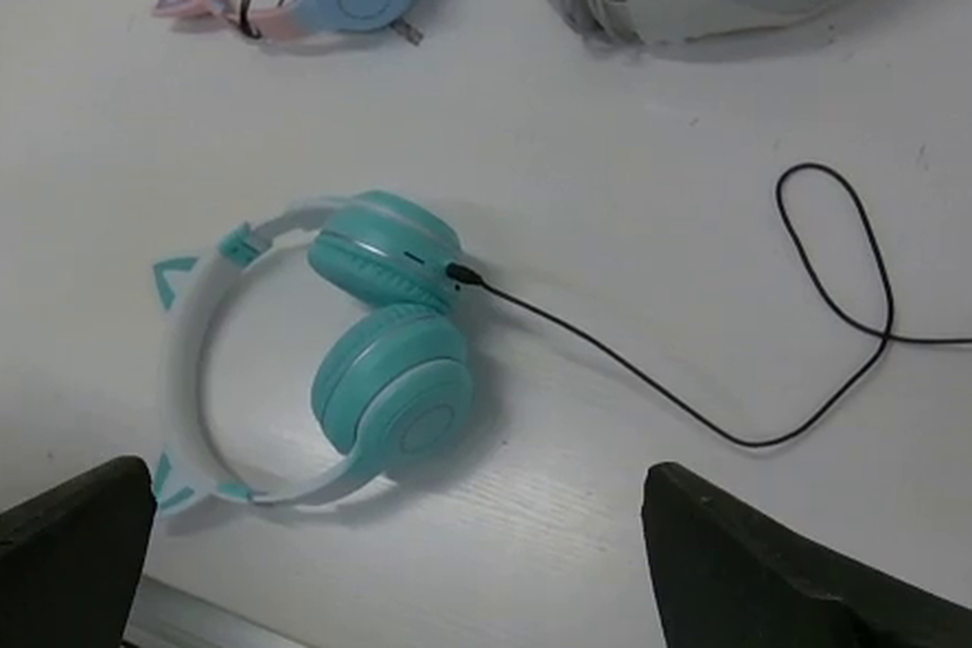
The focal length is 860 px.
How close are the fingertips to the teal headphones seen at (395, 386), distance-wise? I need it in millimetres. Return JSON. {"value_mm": 262}
